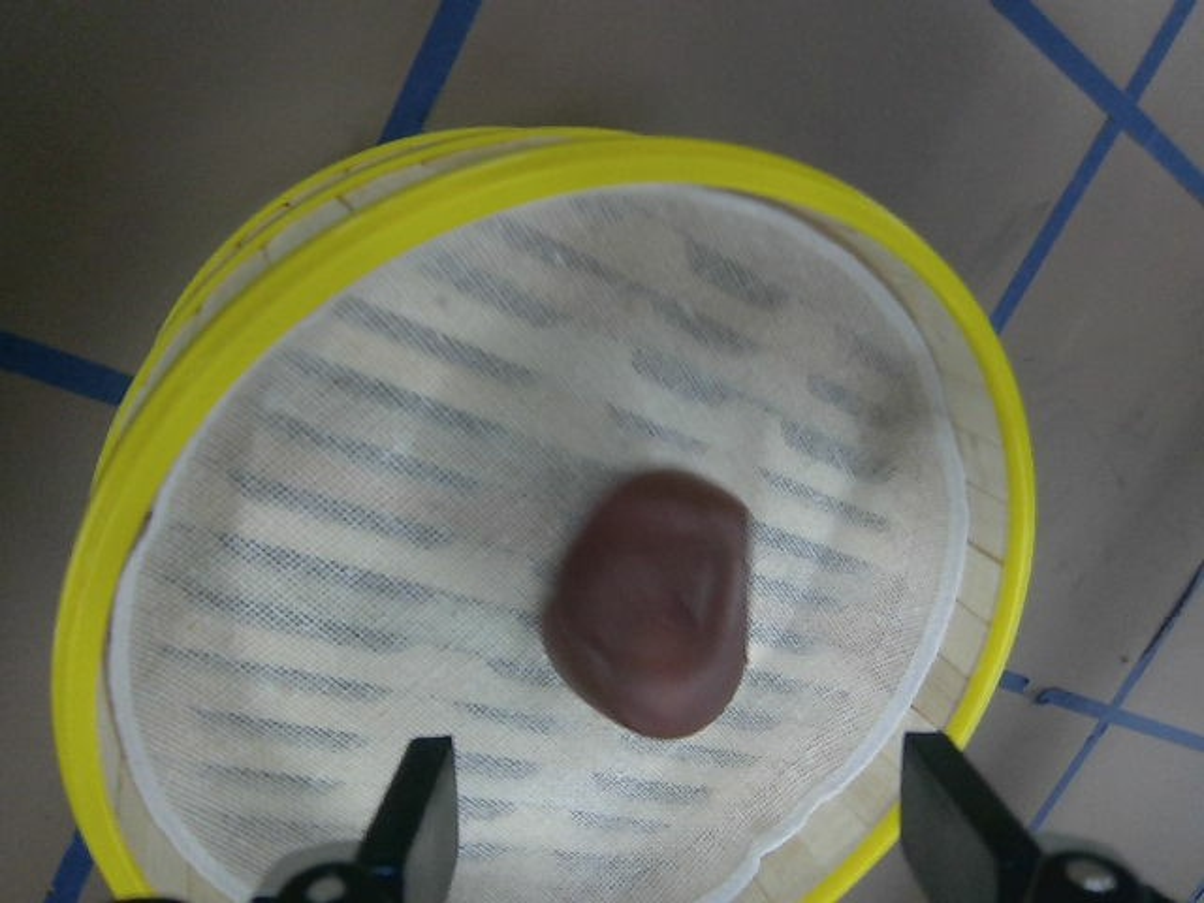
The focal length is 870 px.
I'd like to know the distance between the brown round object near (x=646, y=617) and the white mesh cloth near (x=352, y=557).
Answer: 0.072 metres
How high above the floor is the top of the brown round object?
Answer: 0.104 metres
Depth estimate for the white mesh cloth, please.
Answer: 0.192 metres
